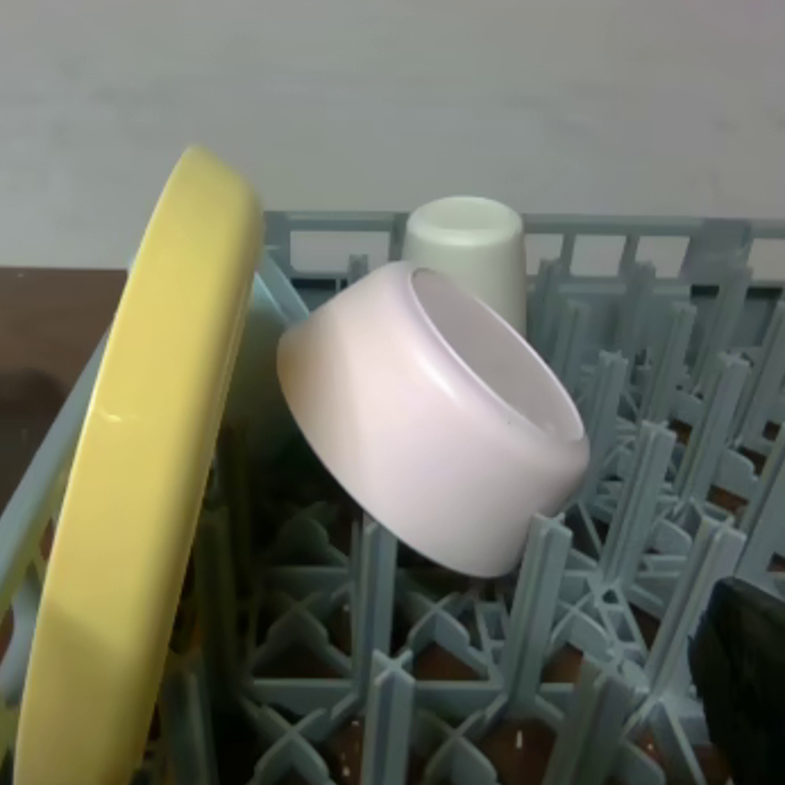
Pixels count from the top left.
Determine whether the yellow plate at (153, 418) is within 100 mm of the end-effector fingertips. yes
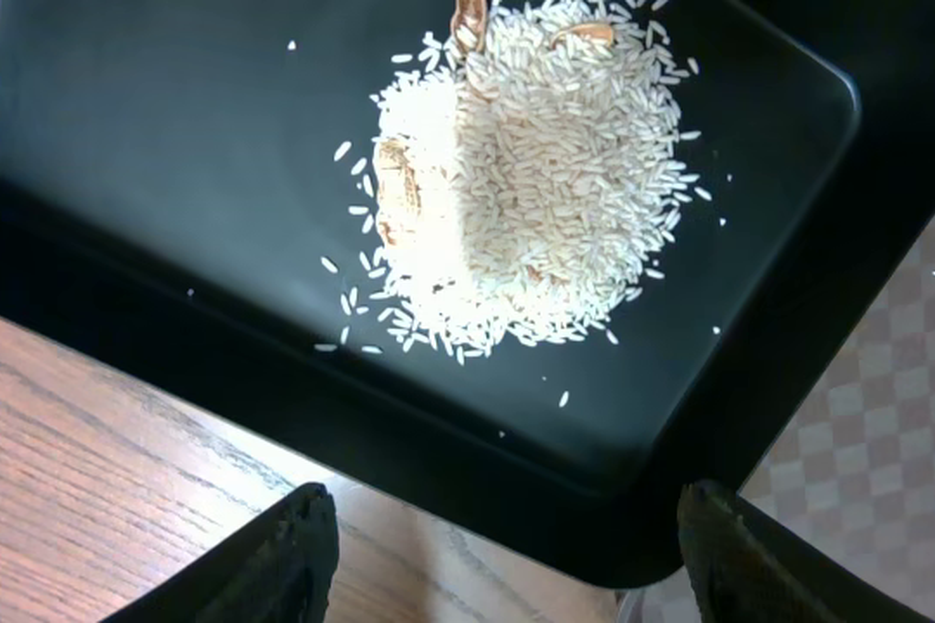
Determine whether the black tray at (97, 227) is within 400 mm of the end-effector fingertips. yes
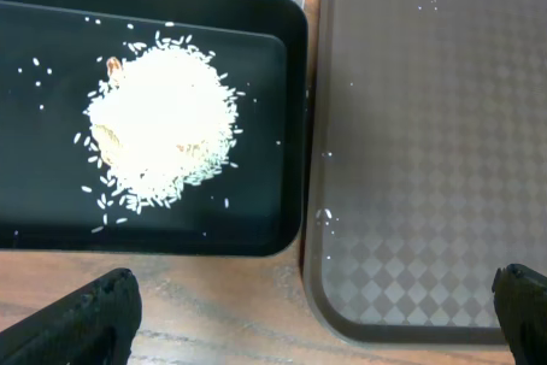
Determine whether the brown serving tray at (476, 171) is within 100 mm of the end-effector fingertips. no
